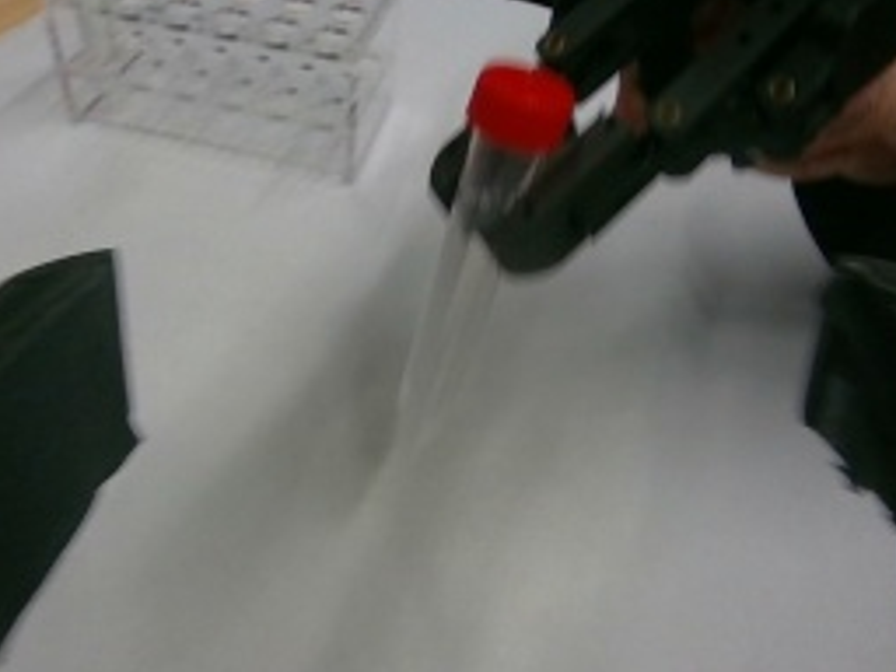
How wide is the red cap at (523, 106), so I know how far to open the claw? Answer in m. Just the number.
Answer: 0.021
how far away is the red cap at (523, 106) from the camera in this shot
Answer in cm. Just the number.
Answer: 15.4
